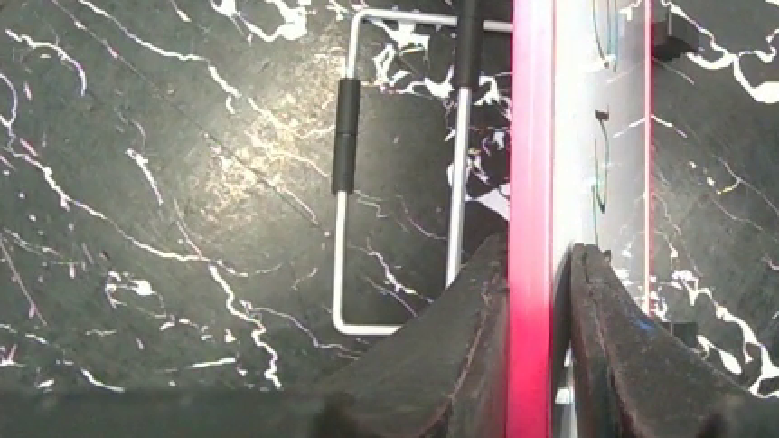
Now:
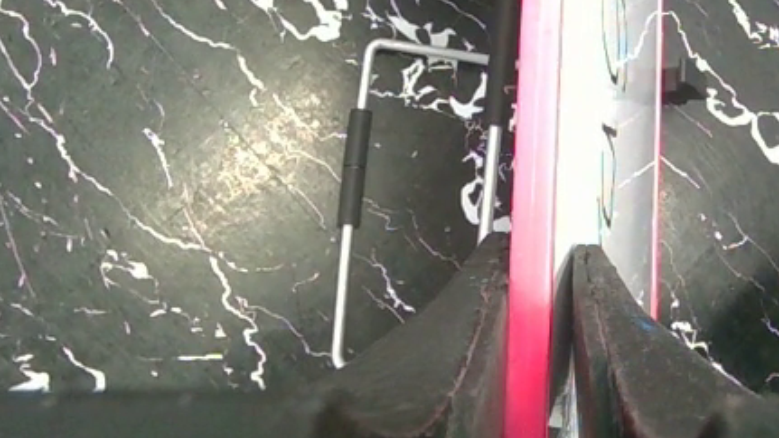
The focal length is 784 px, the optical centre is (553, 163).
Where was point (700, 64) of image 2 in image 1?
[676, 11]
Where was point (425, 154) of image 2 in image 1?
[407, 139]
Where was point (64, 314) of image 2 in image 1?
[77, 338]
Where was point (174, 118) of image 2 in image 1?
[154, 136]
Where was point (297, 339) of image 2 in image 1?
[305, 334]
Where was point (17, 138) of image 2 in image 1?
[5, 175]
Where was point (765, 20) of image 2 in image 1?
out of view
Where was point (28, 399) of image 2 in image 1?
on the gripper
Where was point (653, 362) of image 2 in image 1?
on the gripper
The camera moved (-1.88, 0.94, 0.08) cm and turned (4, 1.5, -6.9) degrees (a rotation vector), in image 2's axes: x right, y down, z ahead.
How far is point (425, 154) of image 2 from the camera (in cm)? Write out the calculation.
Same point in image 1: (407, 139)
Lens distortion: small
Corrected for the turn = (407, 139) rotated by (-4, -1.5, 6.9) degrees = (386, 175)
Parallax in x = 386 - 425 = -39 px
Pixels from centre = 386 - 553 = -167 px
Depth = (focal length · move right - pixels from centre · move ahead) / parallax = (784 · (-1.88) - (-167) · 0.08) / (-39) = (-1473.92 - (-13.36)) / (-39) = -1460.56 / (-39) = 37.5 cm
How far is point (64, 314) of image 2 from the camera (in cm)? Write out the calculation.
Same point in image 1: (77, 338)
Lens distortion: small
Corrected for the turn = (77, 338) rotated by (-4, -1.5, 6.9) degrees = (19, 338)
Parallax in x = 19 - 64 = -45 px
Pixels from centre = 19 - 553 = -534 px
Depth = (focal length · move right - pixels from centre · move ahead) / parallax = (784 · (-1.88) - (-534) · 0.08) / (-45) = (-1473.92 - (-42.72)) / (-45) = -1431.2 / (-45) = 31.8 cm
